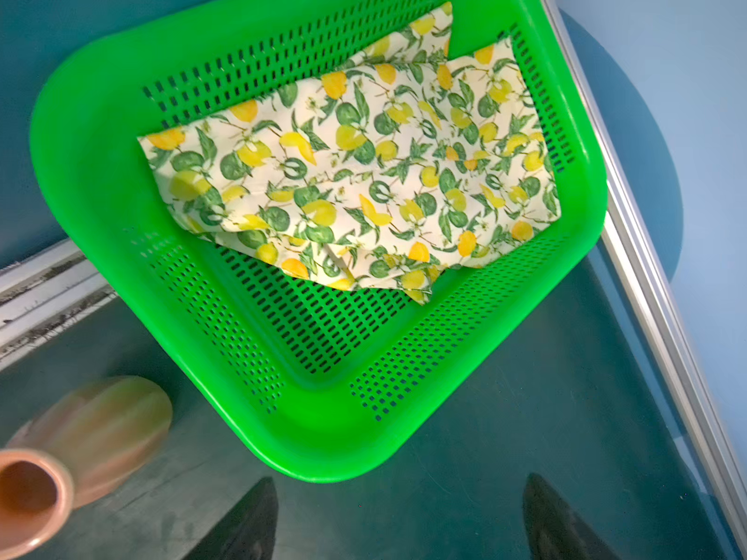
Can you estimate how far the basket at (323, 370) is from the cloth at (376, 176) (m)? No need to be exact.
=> It comes to 0.17 m.
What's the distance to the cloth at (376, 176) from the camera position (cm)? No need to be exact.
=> Roughly 26 cm from the viewpoint.
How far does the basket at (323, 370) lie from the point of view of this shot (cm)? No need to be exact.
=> Roughly 29 cm from the viewpoint.
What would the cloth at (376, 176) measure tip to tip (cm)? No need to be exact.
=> 30 cm end to end.
